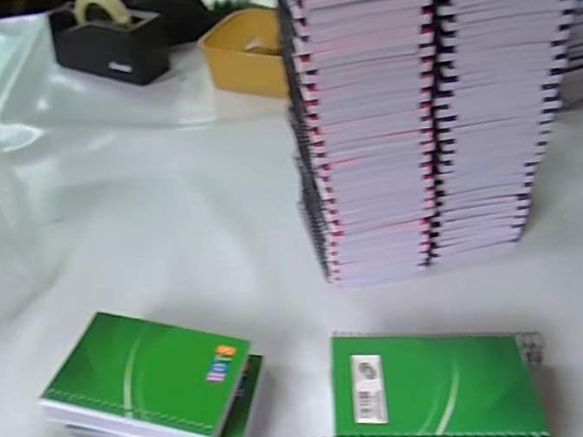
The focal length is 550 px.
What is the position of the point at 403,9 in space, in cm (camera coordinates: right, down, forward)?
(7.3, -13.6, 35.8)

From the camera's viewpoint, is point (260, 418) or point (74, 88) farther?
point (74, 88)

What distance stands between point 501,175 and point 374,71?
0.556ft

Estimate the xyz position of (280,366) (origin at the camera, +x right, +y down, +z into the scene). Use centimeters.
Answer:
(-0.9, 12.1, 45.0)

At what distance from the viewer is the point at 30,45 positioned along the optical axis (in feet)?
3.404

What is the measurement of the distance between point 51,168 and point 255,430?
1.565ft

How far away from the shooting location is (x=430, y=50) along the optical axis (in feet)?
1.241

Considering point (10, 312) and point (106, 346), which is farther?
point (10, 312)

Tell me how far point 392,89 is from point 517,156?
144 millimetres

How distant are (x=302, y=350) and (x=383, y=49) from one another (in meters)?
0.249

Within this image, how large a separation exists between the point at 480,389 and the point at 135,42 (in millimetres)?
701

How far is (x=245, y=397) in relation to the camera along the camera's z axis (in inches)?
15.99

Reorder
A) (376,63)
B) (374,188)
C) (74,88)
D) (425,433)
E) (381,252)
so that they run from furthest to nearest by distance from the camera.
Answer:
1. (74,88)
2. (381,252)
3. (374,188)
4. (376,63)
5. (425,433)

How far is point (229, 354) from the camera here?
40.1cm

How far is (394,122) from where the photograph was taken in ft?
1.339

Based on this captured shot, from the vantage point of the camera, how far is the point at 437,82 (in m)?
0.407

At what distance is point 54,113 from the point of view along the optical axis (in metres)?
0.825

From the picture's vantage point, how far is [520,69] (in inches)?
16.02

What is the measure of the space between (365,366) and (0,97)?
2.547ft

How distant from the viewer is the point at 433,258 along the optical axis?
0.520 metres

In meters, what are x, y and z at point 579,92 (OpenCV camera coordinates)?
(0.371, -0.162, 0.715)

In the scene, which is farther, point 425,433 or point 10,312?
point 10,312

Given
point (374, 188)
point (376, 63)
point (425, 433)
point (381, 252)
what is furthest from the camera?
point (381, 252)
